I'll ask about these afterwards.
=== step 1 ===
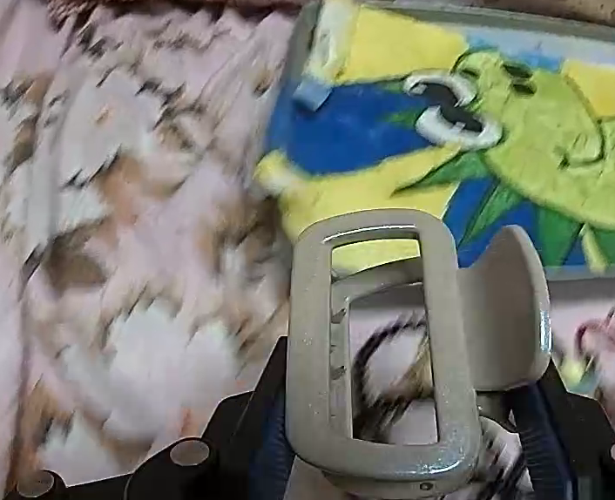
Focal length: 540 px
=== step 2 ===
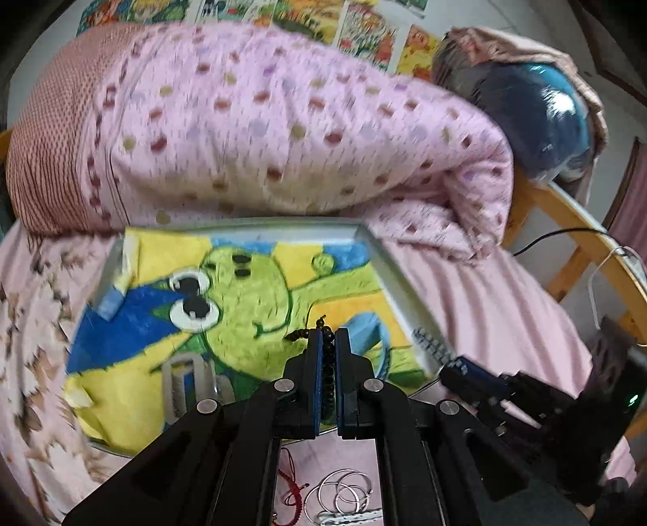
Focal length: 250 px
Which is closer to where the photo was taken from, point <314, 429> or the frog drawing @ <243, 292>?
Point <314, 429>.
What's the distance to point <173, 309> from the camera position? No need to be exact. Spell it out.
Twenty-two centimetres.
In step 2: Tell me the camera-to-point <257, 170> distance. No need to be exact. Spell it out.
Twenty-four centimetres.
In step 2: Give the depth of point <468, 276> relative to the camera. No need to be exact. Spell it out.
Thirty-seven centimetres.
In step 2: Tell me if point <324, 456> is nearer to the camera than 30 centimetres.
Yes.
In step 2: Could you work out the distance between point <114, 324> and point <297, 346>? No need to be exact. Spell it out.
Nineteen centimetres.
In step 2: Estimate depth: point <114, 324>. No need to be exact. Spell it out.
Eighteen centimetres.
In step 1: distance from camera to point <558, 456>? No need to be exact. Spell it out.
Seven centimetres.
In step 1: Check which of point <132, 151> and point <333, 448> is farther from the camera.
Point <132, 151>.
